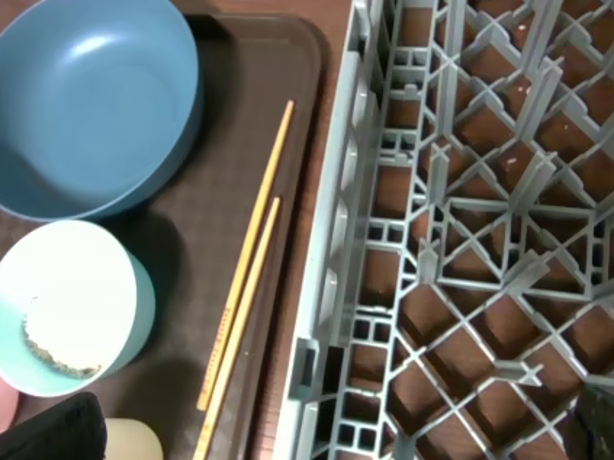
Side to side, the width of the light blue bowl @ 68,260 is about 12.0 centimeters.
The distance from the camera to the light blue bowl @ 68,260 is 35.8 centimeters.
